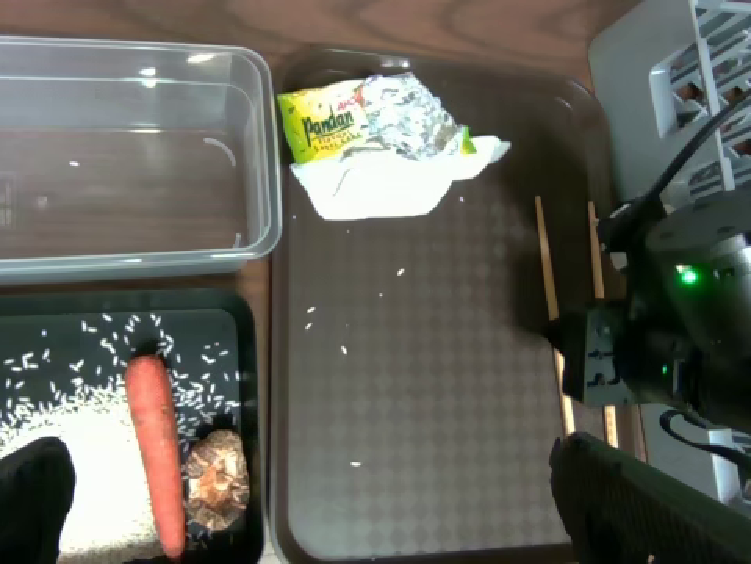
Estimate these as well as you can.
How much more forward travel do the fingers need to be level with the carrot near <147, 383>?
198 mm
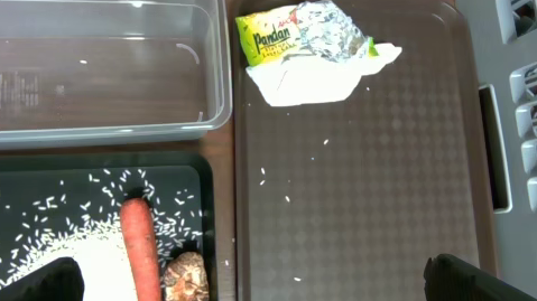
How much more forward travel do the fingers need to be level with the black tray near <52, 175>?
229 mm
